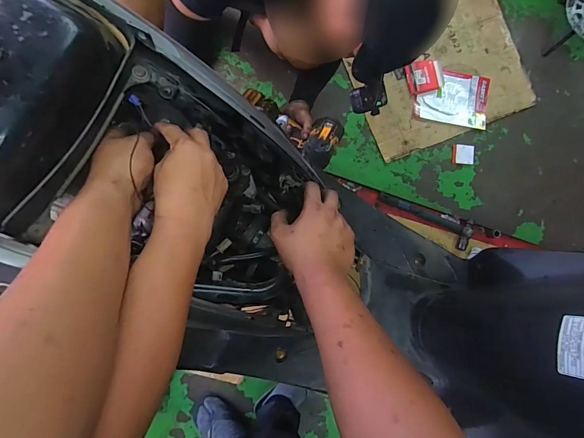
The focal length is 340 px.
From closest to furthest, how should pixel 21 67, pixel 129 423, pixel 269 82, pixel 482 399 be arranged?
pixel 129 423 → pixel 21 67 → pixel 482 399 → pixel 269 82

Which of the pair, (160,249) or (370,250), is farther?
(370,250)

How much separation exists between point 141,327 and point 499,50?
1.45 metres

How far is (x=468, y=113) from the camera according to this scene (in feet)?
3.89

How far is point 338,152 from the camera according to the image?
1158 mm

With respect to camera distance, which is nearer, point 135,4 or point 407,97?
point 135,4

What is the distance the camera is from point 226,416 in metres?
1.04

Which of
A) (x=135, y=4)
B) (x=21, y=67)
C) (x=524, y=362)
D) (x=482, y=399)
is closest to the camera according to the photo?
(x=21, y=67)

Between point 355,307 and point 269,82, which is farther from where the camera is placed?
point 269,82

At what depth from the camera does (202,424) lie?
1.05 m

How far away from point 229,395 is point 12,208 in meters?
0.92

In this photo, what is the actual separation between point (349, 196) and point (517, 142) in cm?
85.2

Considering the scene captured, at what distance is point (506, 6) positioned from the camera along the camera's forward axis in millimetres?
1255

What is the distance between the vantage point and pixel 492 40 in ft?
3.94

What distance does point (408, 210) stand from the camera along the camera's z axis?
98.8 centimetres

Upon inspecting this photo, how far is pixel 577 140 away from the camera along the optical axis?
1.21 m

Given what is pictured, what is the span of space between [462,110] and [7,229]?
128.1 centimetres

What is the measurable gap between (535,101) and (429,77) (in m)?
0.42

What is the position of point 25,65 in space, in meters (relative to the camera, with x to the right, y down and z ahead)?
(-0.221, -0.128, 0.311)

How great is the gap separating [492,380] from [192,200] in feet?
1.94

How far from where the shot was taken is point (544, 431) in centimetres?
49.3

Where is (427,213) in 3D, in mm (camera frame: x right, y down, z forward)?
(408, -15, 989)

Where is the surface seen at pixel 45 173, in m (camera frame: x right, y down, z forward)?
(-0.221, -0.041, 0.334)
